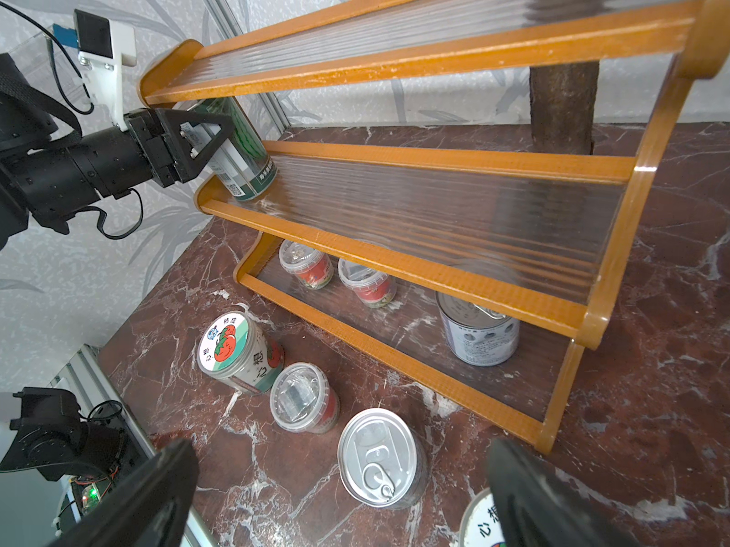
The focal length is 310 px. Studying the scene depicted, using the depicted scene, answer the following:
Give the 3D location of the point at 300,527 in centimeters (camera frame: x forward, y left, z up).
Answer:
(32.2, 7.0, -25.3)

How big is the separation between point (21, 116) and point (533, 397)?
524 millimetres

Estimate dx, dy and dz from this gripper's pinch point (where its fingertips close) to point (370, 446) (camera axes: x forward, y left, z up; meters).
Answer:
(0.195, -0.011, -0.101)

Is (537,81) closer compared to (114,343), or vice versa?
(537,81)

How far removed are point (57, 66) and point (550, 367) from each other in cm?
86.7

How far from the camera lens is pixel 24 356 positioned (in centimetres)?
55.6

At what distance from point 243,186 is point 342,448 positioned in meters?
0.32

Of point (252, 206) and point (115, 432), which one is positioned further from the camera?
point (115, 432)

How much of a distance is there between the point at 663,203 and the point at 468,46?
0.39 metres

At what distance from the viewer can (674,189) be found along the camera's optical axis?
0.40 m

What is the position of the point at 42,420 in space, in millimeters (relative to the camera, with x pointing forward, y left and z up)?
(341, 395, -168)

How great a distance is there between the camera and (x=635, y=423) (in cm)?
29.0

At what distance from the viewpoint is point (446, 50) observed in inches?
6.02

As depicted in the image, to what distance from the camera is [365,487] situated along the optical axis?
0.27 meters

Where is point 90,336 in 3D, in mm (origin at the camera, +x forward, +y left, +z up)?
(636, 616, -132)

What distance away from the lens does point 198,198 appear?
44.3cm

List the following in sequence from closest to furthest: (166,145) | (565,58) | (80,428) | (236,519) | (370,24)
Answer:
(565,58)
(370,24)
(166,145)
(236,519)
(80,428)

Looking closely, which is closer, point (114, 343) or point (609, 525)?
point (609, 525)

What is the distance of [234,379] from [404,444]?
22.4 cm

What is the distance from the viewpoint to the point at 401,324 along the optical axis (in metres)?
0.41

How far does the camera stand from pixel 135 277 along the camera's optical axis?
68.4 cm

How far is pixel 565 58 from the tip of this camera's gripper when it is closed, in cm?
16.1

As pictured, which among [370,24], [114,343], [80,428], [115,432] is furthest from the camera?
[114,343]

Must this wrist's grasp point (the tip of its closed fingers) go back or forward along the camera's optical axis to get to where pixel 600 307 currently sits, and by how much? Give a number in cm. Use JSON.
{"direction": "forward", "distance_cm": 8.9}

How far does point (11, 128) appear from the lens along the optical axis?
234mm

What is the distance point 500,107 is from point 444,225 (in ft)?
1.39

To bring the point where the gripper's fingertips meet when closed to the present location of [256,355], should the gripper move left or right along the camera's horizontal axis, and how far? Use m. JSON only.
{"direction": "left", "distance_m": 0.135}
